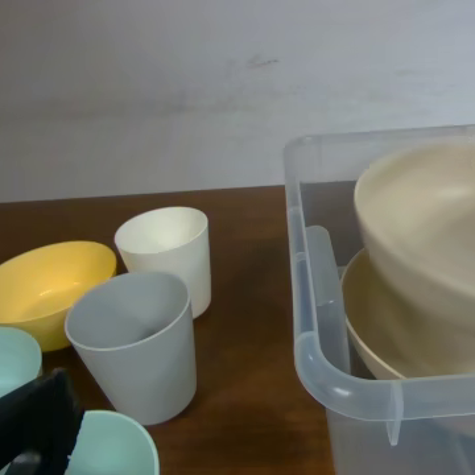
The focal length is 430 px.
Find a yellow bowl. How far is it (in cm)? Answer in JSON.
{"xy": [23, 297], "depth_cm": 39.7}
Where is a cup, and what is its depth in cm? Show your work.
Location: (128, 322)
Opposite edges: (107, 281), (185, 405)
Size in pixels = sqrt((185 - 107)^2 + (405 - 281)^2) = 146 px
Physical size ≈ 10.0 cm
Depth = focal length * physical size / size in pixels = 430 * 10.0 / 146 = 29.5 cm
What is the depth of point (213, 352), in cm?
34.5
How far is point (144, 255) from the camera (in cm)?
32.3
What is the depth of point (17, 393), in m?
0.078
